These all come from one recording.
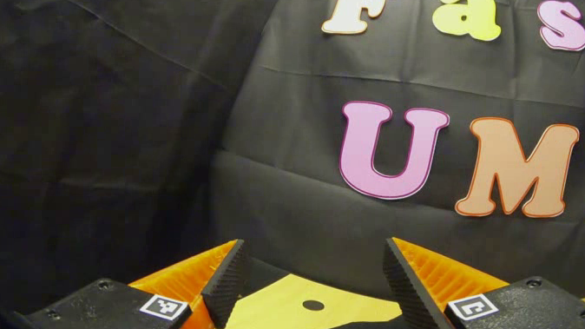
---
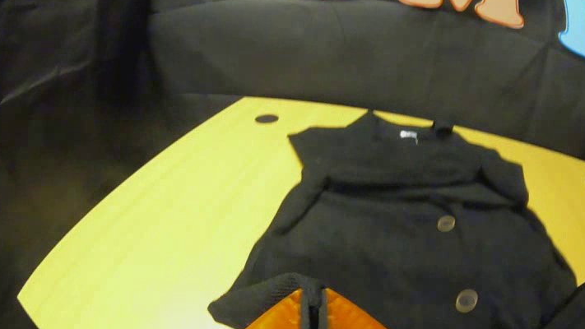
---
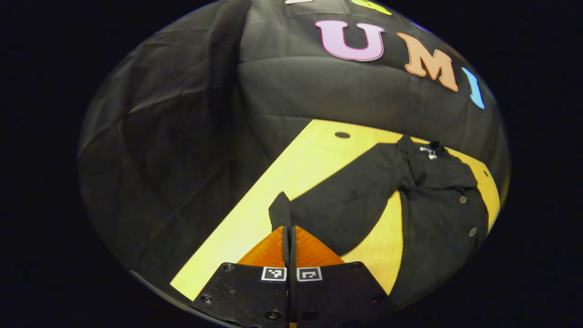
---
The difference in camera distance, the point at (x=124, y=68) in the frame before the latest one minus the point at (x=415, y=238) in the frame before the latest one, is 405 mm.
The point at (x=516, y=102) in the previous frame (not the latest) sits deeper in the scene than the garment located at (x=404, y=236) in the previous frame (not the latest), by 222 mm.
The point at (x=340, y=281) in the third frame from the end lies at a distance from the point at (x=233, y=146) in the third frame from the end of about 634 mm.
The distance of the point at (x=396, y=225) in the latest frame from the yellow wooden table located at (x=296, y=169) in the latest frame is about 238 mm.
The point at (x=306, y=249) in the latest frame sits 91 mm from the camera.
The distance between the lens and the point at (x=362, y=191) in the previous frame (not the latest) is 338 mm.
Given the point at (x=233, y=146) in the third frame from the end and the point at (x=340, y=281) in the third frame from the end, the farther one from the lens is the point at (x=233, y=146) in the third frame from the end.
